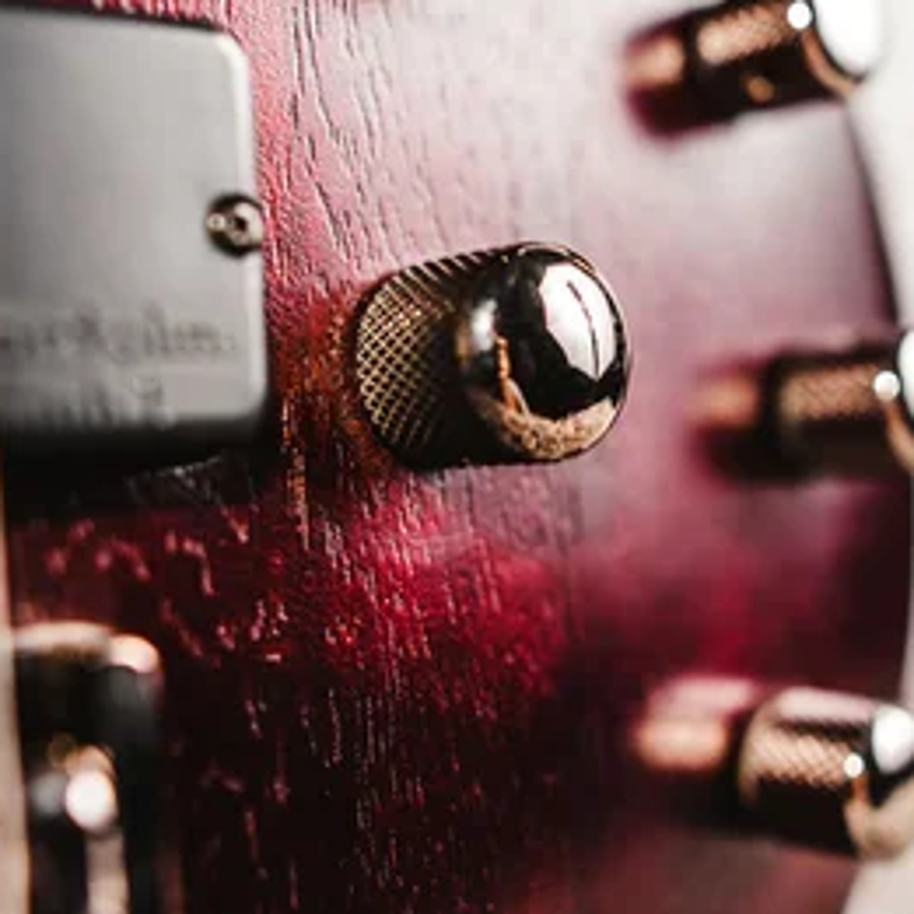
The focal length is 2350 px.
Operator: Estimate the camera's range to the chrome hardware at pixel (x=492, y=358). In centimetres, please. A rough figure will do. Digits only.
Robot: 19
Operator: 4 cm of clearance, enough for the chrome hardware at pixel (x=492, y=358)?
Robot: yes
